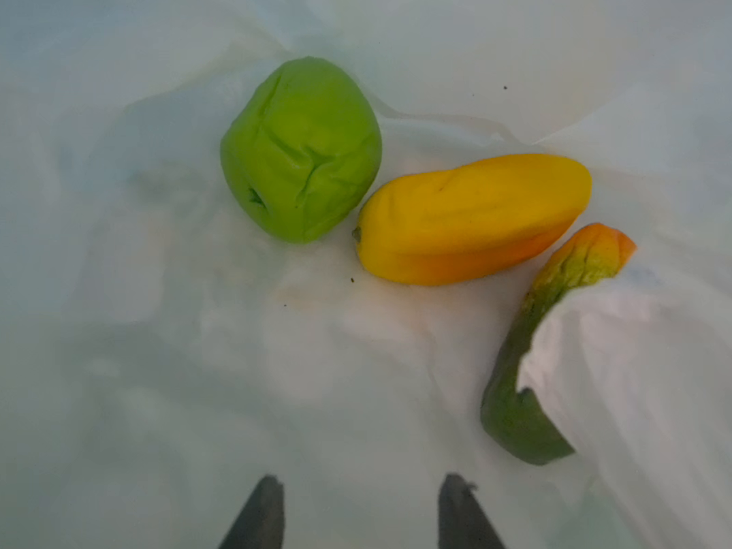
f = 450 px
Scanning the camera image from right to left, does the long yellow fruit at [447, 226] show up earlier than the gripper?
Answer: Yes
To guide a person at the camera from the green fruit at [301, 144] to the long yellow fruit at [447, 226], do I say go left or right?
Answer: Right
